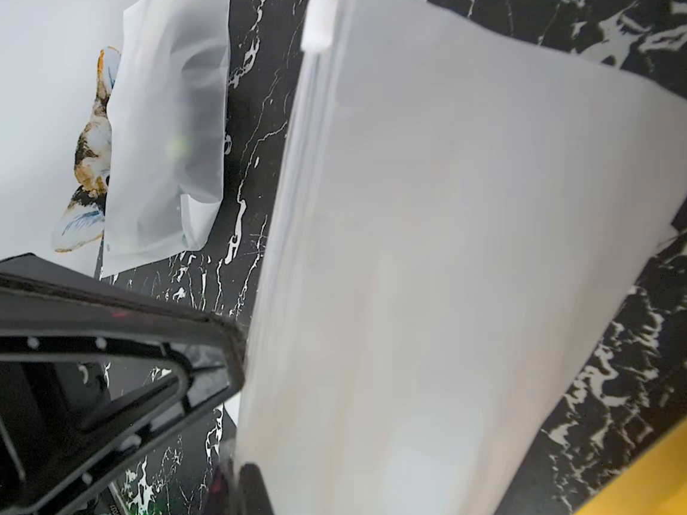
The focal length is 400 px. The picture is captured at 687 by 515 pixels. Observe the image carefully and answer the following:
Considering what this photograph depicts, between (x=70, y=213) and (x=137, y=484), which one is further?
(x=70, y=213)

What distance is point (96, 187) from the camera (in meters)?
0.550

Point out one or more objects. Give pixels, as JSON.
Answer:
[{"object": "white slider", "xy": [320, 22]}]

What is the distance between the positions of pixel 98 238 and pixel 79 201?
0.221 ft

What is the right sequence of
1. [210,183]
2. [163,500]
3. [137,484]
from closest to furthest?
[210,183] → [163,500] → [137,484]

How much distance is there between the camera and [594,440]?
0.185 metres

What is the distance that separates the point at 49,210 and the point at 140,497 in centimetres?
39.2

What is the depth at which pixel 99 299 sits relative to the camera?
8.8 cm

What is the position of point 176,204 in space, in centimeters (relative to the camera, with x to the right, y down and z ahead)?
(-14.3, -4.3, 31.9)

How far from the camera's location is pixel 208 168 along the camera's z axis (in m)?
0.326

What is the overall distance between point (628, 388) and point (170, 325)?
17.3 cm

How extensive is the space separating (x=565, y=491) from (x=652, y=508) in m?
0.079

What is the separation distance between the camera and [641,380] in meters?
0.180

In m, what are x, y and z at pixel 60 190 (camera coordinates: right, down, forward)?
(-0.415, -0.094, 0.509)

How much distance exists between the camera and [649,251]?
0.183 metres

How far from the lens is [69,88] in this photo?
19.04 inches

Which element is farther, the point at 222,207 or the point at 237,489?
the point at 222,207

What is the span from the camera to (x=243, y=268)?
31.3 centimetres
